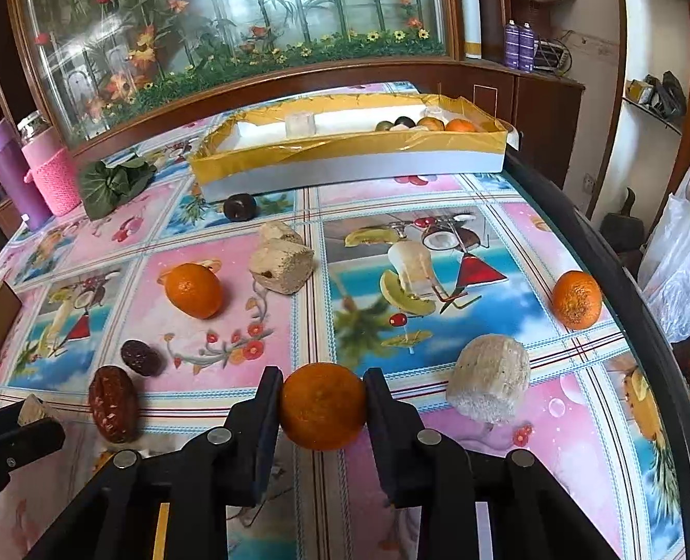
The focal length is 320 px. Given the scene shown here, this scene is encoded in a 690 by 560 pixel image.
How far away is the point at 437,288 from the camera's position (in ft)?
0.589

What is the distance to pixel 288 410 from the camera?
0.321ft

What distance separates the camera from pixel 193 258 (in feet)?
0.725

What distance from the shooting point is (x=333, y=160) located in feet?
0.831

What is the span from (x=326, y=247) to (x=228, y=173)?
118mm

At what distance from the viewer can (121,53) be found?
795mm

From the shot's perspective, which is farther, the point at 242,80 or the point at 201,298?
the point at 242,80

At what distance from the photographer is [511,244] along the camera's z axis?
20.0cm

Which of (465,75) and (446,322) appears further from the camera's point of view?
(465,75)

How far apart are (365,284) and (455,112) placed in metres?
0.292

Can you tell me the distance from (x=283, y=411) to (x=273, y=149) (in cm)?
20.8

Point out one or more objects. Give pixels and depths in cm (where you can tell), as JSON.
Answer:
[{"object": "orange", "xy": [323, 407], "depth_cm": 9.7}, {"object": "dark plum", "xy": [239, 206], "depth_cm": 23.9}, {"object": "white plastic bag", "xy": [684, 267]}, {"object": "yellow-lined box", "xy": [350, 164], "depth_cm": 25.7}]

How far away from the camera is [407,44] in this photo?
3.290ft

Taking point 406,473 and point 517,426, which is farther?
point 517,426

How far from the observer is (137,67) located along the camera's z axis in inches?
33.70

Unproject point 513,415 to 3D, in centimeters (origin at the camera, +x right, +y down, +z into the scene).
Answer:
(6.8, 5.2, 10.5)

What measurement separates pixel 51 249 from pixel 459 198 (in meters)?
0.485

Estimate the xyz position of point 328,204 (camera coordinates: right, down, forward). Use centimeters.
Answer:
(-1.3, -6.1, 25.2)
